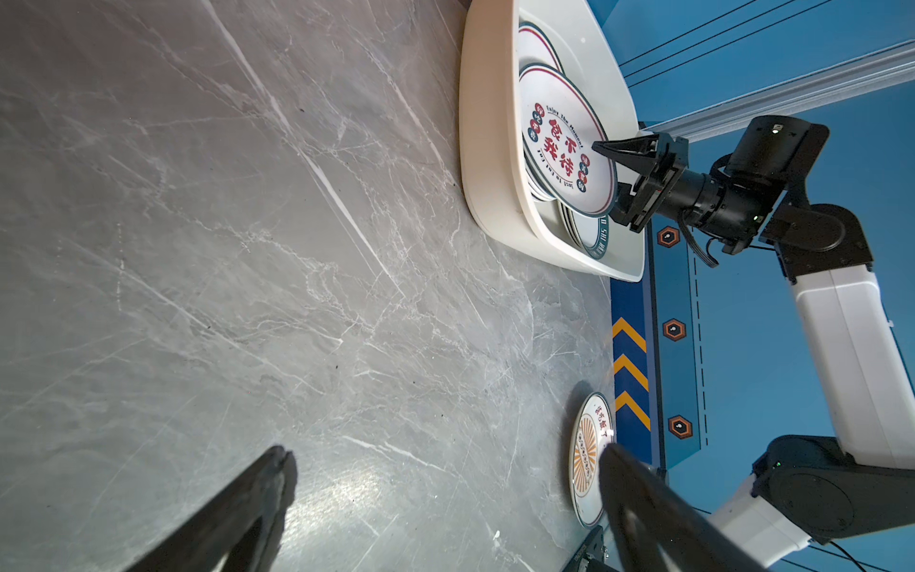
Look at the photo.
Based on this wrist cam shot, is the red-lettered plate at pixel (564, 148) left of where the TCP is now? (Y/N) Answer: N
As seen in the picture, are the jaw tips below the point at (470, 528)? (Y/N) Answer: N
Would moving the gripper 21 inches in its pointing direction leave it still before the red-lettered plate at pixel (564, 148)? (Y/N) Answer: N
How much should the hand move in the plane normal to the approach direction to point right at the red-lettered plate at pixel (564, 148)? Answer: 6.5 inches right and 1.7 inches up
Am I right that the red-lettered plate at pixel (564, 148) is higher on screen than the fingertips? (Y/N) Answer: Y
